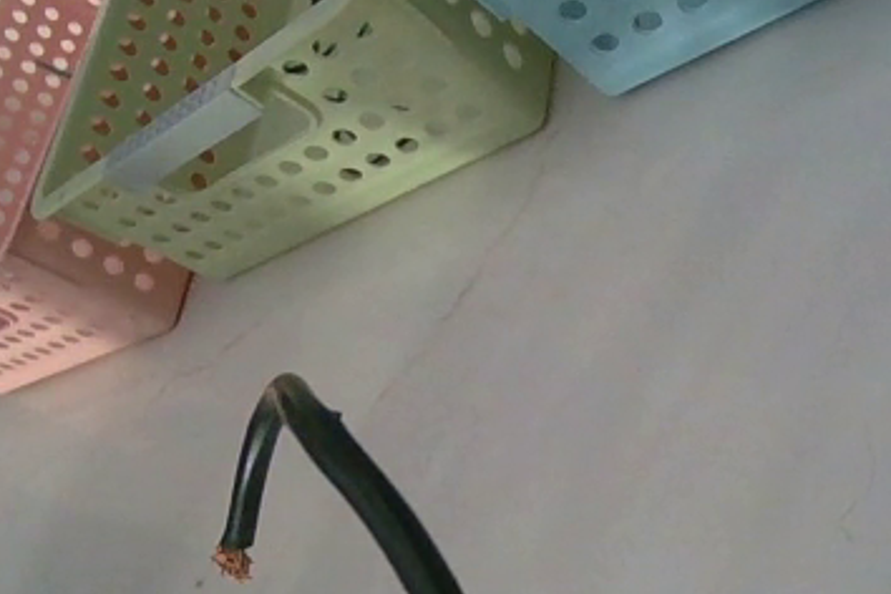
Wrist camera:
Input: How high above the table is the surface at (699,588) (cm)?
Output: 0.0 cm
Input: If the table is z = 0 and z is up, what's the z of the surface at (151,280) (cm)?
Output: 2.0 cm
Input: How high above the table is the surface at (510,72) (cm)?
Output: 2.3 cm
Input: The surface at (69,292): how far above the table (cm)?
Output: 4.8 cm
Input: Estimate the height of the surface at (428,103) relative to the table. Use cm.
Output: 3.4 cm
